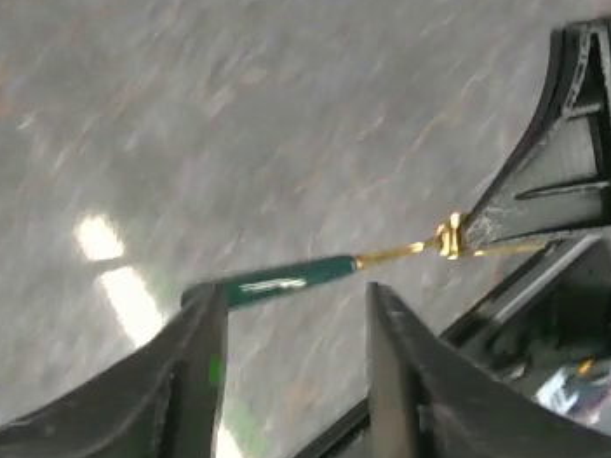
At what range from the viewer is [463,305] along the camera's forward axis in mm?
586

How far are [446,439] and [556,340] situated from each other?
0.593 metres

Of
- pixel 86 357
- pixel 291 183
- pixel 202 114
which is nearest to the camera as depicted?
pixel 86 357

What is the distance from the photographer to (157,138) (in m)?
0.445

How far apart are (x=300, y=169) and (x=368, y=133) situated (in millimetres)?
71

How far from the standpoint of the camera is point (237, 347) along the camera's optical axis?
1.543ft

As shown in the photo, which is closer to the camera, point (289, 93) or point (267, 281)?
point (267, 281)

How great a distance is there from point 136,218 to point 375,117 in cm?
21.1

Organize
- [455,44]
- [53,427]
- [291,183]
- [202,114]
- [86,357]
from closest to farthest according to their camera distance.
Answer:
[53,427]
[86,357]
[202,114]
[291,183]
[455,44]

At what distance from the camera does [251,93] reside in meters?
0.483

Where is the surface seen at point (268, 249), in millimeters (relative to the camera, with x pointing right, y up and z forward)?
(-26, -15, 486)

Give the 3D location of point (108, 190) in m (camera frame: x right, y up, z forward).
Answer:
(-0.123, 0.024, 0.427)

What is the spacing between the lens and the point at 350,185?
1.727 feet

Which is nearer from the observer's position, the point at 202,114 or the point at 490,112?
the point at 202,114

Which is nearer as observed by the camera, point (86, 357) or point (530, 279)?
point (86, 357)

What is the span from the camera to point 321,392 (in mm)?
506

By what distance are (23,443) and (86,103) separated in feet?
1.251

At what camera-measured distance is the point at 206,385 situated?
0.378ft

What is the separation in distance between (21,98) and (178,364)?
35.0 cm

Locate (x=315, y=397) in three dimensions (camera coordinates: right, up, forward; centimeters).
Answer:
(0.8, -12.4, 50.3)

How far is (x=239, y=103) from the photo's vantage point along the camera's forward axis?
18.81 inches

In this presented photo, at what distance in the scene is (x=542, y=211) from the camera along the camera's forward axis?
34.7 cm

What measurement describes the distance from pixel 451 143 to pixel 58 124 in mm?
327
